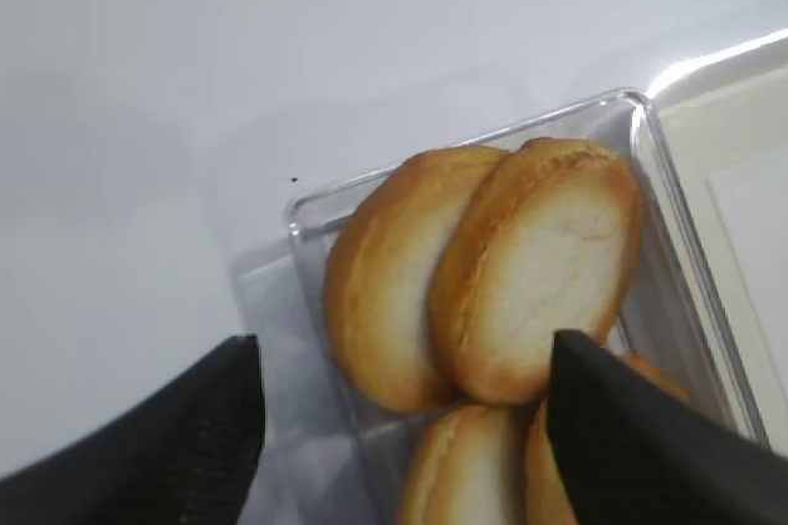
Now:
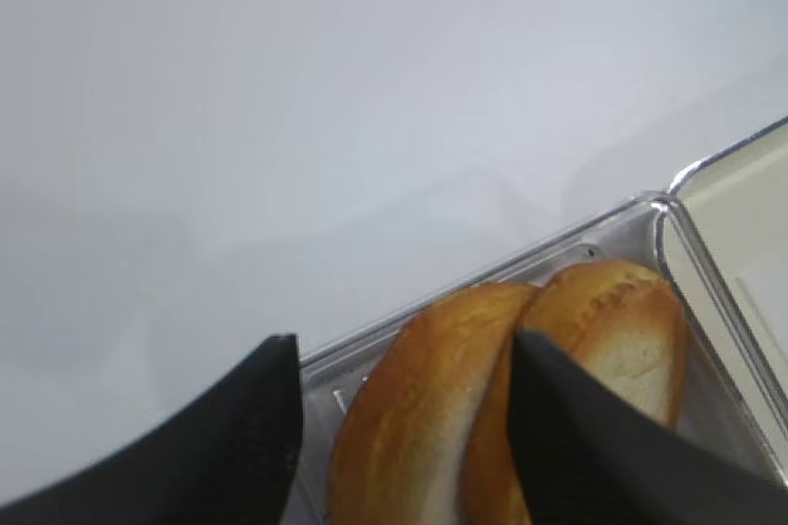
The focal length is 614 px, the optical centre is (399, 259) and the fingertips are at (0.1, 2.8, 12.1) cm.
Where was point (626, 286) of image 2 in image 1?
[584, 154]
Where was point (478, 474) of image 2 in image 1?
[442, 288]
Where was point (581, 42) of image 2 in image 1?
out of view
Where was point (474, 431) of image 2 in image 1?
[444, 254]
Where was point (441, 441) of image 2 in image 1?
[416, 254]
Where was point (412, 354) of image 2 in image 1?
[402, 179]
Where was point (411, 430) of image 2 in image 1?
[392, 235]
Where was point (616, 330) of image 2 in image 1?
[569, 188]
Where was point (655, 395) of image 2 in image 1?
[605, 264]
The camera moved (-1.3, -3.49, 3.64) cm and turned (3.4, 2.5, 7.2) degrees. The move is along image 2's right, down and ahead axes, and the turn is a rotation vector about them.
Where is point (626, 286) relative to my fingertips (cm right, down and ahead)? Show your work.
Match in image 1: (584, 154)
Lens distortion: small
Without the rotation = (584, 154) rotated by (-3.4, -2.5, -7.2) degrees = (542, 172)
Disparity in y = 172 − 286 = -114 px
Pixels from centre = 172 − 259 = -87 px
Depth = (focal length × move down − pixels from centre × move ahead) / disparity = (614 × (-3.49) − (-87) × 3.64) / (-114) = (-2142.86 − (-316.68)) / (-114) = -1826.18 / (-114) = 16.0 cm
Right of the camera = (x − centre x) × depth / focal length = (626 − 399) × 16.0 / 614 = 5.9 cm
Down from the camera = (y − centre y) × depth / focal length = (286 − 259) × 16.0 / 614 = 0.7 cm
From the fingertips = (right, down, depth) − fingertips = (5.9, 0.7, 16.0) − (0.1, 2.8, 12.1) = (5.8, -2.1, 3.9) cm
Between the fingers? no
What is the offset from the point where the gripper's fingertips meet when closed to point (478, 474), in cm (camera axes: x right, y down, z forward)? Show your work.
Match in image 1: (442, 288)
Lens distortion: small
Without the rotation = (442, 288) rotated by (-3.4, -2.5, -7.2) degrees = (421, 321)
Disparity in y = 321 − 474 = -153 px
Pixels from centre = 321 − 259 = 62 px
Depth = (focal length × move down − pixels from centre × move ahead) / disparity = (614 × (-3.49) − 62 × 3.64) / (-153) = (-2142.86 − 225.68) / (-153) = -2368.54 / (-153) = 15.5 cm
Right of the camera = (x − centre x) × depth / focal length = (478 − 399) × 15.5 / 614 = 2.0 cm
Down from the camera = (y − centre y) × depth / focal length = (474 − 259) × 15.5 / 614 = 5.4 cm
From the fingertips = (right, down, depth) − fingertips = (2.0, 5.4, 15.5) − (0.1, 2.8, 12.1) = (1.9, 2.6, 3.4) cm
Between the fingers? no
